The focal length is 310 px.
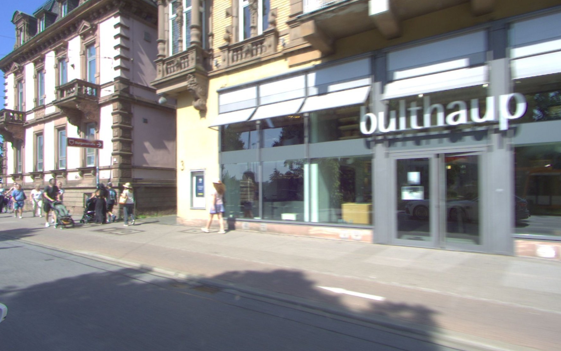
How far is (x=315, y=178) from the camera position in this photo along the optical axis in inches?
358

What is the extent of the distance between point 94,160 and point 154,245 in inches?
465

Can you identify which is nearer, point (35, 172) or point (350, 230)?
point (350, 230)

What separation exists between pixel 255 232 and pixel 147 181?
28.6 feet

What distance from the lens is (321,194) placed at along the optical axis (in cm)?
919

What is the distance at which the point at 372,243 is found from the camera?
7.92 metres

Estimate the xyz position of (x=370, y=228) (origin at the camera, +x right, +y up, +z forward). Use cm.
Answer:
(232, -131, 798)

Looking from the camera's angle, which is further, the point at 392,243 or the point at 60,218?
the point at 60,218

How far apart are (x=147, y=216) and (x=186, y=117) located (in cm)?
620

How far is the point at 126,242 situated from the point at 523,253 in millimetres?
9352

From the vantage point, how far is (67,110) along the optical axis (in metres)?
16.4

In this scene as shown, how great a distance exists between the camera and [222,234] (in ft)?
31.4

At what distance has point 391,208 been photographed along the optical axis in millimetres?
7663

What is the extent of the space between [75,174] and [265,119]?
543 inches

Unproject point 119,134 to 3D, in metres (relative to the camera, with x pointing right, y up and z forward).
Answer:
(-7.63, 1.87, 14.98)

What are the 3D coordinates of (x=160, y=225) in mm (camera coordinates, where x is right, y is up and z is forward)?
(-4569, -1829, 11941)

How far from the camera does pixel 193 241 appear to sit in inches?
339

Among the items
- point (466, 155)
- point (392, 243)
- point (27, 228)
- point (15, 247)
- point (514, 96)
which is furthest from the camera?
point (27, 228)

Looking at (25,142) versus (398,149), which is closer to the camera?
(398,149)

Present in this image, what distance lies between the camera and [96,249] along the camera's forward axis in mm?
7741

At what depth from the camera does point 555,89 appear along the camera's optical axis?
6585 mm

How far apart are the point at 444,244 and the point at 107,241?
8815 mm

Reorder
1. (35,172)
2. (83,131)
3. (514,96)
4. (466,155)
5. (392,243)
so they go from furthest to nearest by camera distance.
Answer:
(35,172), (83,131), (392,243), (466,155), (514,96)
